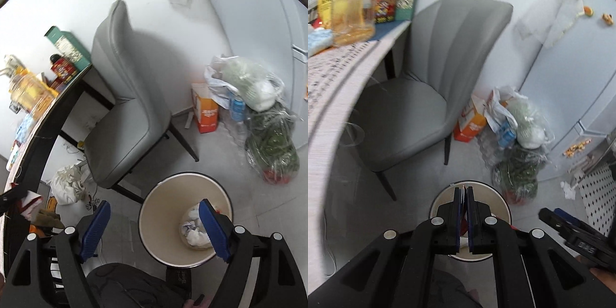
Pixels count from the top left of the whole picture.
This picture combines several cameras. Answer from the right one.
The spot at (472, 34) appears at a camera distance of 0.370m.
The spot at (359, 181) appears at a camera distance of 0.765m.
The spot at (434, 167) appears at a camera distance of 0.925m.
The spot at (416, 198) appears at a camera distance of 0.800m.
The spot at (343, 197) appears at a camera distance of 0.679m.
The spot at (449, 106) appears at a camera distance of 0.527m.
Looking through the camera, the spot at (557, 123) is about 0.674m away.
The distance from the spot at (359, 181) to the spot at (472, 34) is 0.935m.
